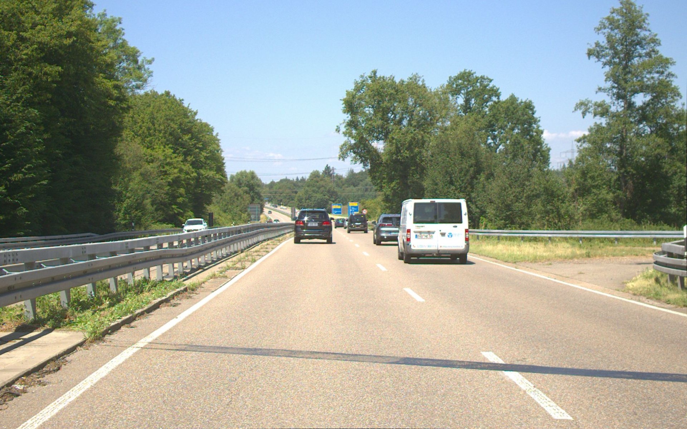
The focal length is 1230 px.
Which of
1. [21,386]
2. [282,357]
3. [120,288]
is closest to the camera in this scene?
[21,386]

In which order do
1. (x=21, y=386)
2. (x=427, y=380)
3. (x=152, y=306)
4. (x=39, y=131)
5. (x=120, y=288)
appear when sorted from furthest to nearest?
(x=39, y=131) → (x=120, y=288) → (x=152, y=306) → (x=427, y=380) → (x=21, y=386)

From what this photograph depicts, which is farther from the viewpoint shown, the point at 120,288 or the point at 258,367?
the point at 120,288

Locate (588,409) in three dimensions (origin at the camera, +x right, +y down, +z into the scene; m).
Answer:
(1.91, 1.53, 9.43)

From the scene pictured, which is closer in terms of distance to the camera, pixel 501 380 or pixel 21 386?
pixel 21 386

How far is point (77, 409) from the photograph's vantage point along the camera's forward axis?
9310 millimetres

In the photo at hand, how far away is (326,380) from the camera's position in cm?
1078

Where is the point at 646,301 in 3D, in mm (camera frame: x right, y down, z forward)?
(5433, 1612, 21834)

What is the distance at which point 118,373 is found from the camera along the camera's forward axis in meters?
11.3

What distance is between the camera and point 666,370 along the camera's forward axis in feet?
38.1

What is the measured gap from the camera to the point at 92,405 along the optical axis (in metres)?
9.41

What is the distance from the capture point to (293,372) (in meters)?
11.3

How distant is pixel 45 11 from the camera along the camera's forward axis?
207 feet

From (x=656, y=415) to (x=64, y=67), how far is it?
55.7 metres

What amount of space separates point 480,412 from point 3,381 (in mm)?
3948

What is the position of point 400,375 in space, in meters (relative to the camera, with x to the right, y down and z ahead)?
(0.54, 1.49, 11.14)

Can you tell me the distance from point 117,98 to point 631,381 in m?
65.5

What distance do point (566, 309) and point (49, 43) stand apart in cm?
4776

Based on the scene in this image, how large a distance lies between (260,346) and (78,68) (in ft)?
183

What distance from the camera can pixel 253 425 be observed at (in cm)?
861

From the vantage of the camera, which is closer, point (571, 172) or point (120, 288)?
point (120, 288)

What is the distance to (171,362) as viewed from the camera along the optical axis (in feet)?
39.6

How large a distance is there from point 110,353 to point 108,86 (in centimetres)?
6632
